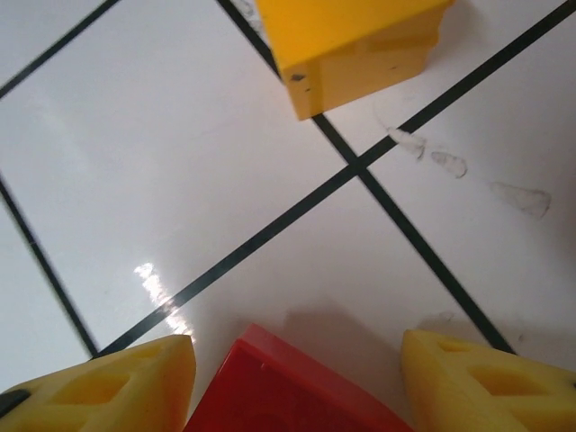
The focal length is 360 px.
(1) Calculate the gripper-frame translation, excluding approach, that aligns the gripper with the yellow brick @ (355, 45).
A: 1cm right / 7cm down
B: 1cm right / 7cm up
Solution: B
(2) Guess how far the red brick @ (288, 396) is from the lens.
A: 4cm
B: 3cm
C: 8cm
D: 6cm
Solution: C
(3) Ignoring left-right and up-down, how far ahead of the fingers along the tool axis is the yellow brick @ (355, 45)?
A: 2cm
B: 4cm
Solution: A
